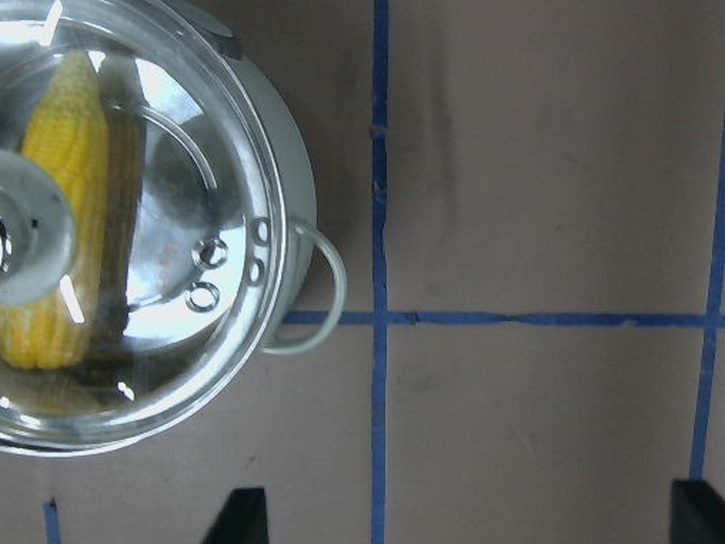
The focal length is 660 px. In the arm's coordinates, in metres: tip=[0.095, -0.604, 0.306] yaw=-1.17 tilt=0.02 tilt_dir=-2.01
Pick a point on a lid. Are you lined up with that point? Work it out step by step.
Lid: at (171, 202)
Going straight down, the gripper lands at: (429, 289)
Error right in the image ≈ -0.154 m
Error up in the image ≈ 0.066 m
Image right, in the arm's axes = (cos(yaw), sin(yaw)) = (cos(-1.17), sin(-1.17)) = (0.390, -0.921)
Image up, in the arm's axes = (-sin(yaw), cos(yaw)) = (0.921, 0.390)
Move = error right × image right + error up × image up = -0.154 × (0.390, -0.921) + 0.066 × (0.921, 0.390) = (0.001, 0.168) m
Goal = tip + move = (0.095, -0.604) + (0.001, 0.168) = (0.096, -0.436) m
Length of the move = √(0.001² + 0.168²) = 0.168 m
Lined up (within 0.02 m)? 0.168 ≥ 0.02, so no
